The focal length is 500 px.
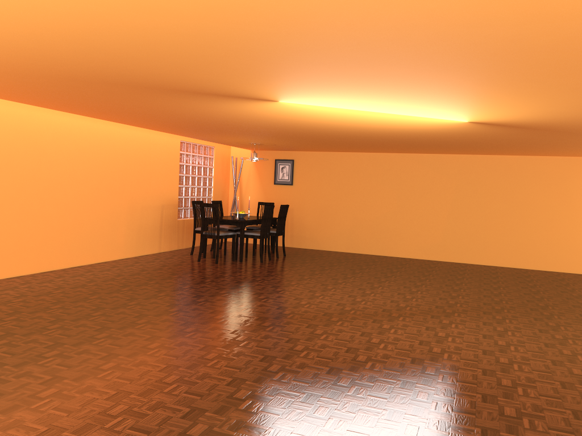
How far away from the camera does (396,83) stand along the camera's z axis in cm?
305

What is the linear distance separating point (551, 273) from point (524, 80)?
210 inches

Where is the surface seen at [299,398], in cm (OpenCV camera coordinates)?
(4, 90, 252)

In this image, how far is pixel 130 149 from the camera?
6751 mm

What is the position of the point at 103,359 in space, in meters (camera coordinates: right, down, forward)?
(-1.09, 0.83, 2.93)

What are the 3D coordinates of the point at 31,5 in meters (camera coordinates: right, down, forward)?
(-1.02, -0.83, 1.98)

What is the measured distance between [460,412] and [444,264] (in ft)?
17.9

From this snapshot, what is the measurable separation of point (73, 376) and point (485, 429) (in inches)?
81.5

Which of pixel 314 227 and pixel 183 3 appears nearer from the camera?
pixel 183 3

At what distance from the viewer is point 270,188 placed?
9133 millimetres

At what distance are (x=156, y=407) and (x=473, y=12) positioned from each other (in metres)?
2.14

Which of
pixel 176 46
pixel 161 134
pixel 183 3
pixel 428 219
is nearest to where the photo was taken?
pixel 183 3

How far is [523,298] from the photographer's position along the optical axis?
210 inches

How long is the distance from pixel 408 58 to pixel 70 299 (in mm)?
3441

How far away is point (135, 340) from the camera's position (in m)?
3.32

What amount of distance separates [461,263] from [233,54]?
20.7ft

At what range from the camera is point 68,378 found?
263cm

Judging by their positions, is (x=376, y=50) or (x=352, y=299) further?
(x=352, y=299)

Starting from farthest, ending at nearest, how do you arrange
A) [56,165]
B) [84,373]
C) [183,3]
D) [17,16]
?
[56,165]
[84,373]
[17,16]
[183,3]

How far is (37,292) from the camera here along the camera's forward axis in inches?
179

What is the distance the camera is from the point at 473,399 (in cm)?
262

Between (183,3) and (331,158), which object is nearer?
(183,3)

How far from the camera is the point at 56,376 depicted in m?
2.65
